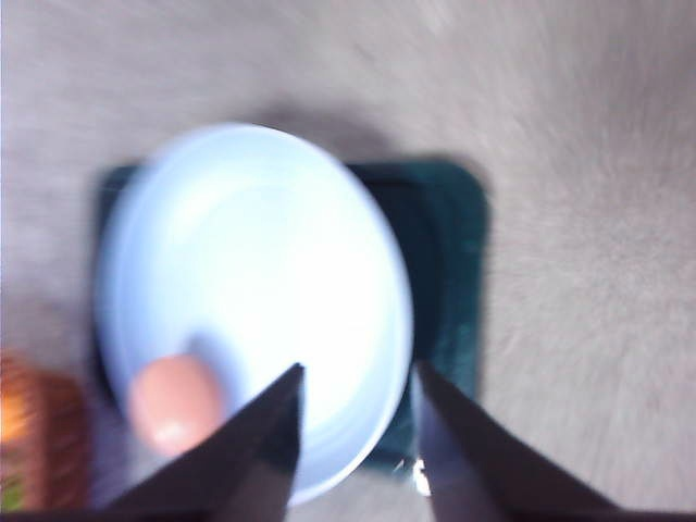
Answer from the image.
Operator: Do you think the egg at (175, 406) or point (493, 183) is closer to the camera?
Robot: point (493, 183)
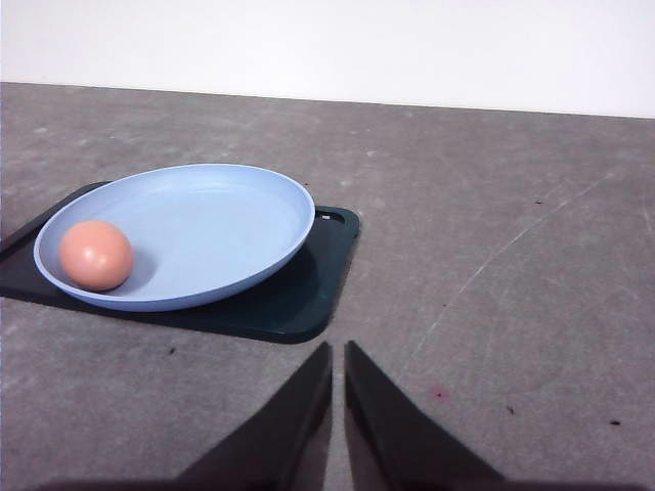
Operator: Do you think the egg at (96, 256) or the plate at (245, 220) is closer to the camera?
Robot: egg
